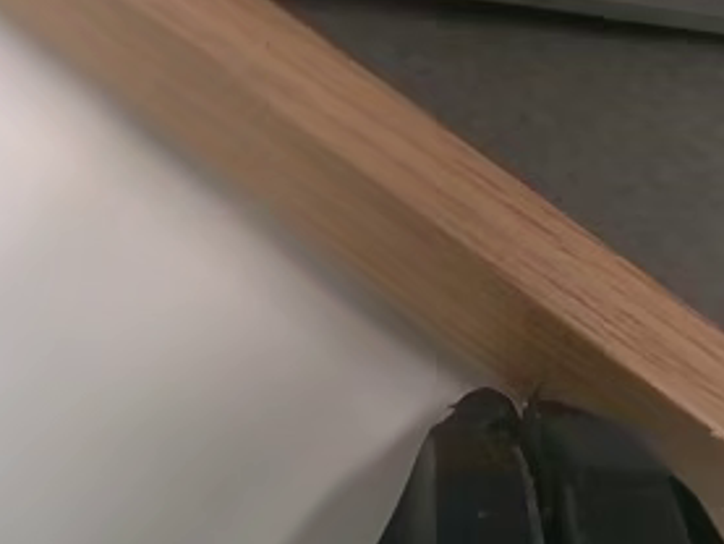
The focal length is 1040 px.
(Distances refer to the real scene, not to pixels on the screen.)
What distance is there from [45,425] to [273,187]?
0.033 m

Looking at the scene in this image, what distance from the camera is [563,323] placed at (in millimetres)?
90

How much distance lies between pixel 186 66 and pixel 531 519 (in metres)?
0.054

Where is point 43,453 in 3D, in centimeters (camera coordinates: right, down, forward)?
(-3.2, 1.8, 10.4)

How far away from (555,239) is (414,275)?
1.4cm

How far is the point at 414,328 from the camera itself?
0.379 ft

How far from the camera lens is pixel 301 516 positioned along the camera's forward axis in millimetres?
105

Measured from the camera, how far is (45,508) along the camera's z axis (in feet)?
0.335

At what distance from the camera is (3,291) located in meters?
0.113

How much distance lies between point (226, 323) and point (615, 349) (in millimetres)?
44

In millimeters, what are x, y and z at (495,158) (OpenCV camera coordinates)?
(13, -11, 97)

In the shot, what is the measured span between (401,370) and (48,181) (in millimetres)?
44

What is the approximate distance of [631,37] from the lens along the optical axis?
4.17 inches

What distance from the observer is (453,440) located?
0.267 ft

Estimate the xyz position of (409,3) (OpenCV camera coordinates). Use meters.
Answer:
(0.005, -0.026, 0.102)

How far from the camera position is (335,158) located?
93mm

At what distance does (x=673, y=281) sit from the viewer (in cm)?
9.6

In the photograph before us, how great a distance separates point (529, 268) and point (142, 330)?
4.4cm
